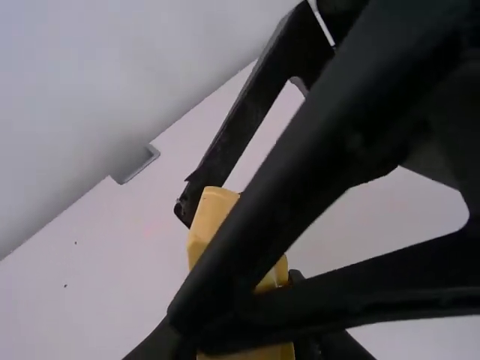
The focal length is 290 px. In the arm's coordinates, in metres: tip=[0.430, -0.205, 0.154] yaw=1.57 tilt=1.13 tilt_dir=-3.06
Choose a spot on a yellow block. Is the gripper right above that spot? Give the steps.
Yellow block: pixel (208, 219)
Where the gripper would land: (247, 289)
Offset right in the picture ≈ -0.002 m
Offset up in the picture ≈ 0.003 m
Picture right, in the arm's axes = (cos(yaw), sin(yaw)) = (cos(1.57), sin(1.57)) = (0.001, 1.000)
Picture up, in the arm's axes = (-sin(yaw), cos(yaw)) = (-1.000, 0.001)
Move = offset right × picture right + offset up × picture up = -0.002 × (0.001, 1.000) + 0.003 × (-1.000, 0.001) = (-0.003, -0.002) m
Goal = tip + move = (0.430, -0.205) + (-0.003, -0.002) = (0.427, -0.207) m
Distance to move = √((-0.003)² + (-0.002)²) = 0.004 m
Lined up (within 0.02 m)? 0.004 < 0.02, so yes
